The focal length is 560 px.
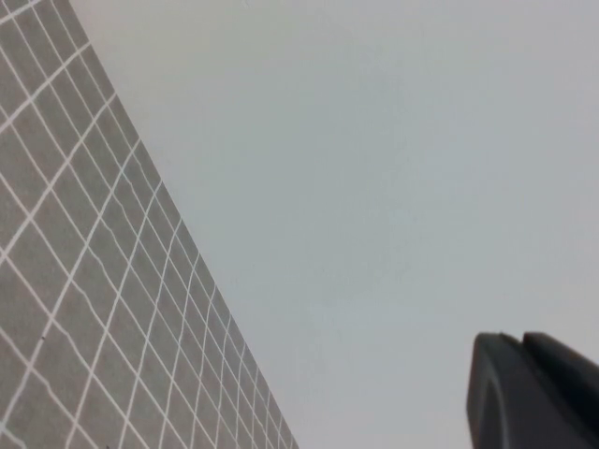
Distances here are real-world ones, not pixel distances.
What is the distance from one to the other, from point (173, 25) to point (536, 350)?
0.480 metres

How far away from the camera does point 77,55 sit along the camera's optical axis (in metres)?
0.464

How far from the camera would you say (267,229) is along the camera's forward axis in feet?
2.050

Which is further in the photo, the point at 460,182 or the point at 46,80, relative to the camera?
the point at 460,182

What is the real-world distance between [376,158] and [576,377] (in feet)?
1.654

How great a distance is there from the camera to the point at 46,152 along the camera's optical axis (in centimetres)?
38.5

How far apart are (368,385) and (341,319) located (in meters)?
0.120

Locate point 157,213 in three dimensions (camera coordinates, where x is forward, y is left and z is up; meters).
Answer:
(0.540, 0.132, 0.017)

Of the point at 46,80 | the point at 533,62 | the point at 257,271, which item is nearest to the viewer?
the point at 46,80

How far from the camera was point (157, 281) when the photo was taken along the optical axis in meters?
0.492

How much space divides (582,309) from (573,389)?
689 mm

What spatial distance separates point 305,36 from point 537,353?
18.31 inches

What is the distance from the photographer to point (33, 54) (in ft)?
1.318

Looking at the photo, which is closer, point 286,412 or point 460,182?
point 460,182

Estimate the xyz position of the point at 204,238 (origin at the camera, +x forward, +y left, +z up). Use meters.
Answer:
(0.626, 0.102, -0.007)

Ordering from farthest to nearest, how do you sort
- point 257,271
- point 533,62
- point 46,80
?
1. point 257,271
2. point 533,62
3. point 46,80

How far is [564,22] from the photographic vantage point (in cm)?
50.6

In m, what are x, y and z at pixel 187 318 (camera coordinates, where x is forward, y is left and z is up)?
(0.537, 0.103, -0.082)

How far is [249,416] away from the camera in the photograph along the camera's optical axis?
646 millimetres

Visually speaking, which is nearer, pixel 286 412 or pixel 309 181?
pixel 309 181

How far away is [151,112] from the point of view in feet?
1.806

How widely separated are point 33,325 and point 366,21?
37.4 centimetres

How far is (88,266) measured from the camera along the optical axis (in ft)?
1.262
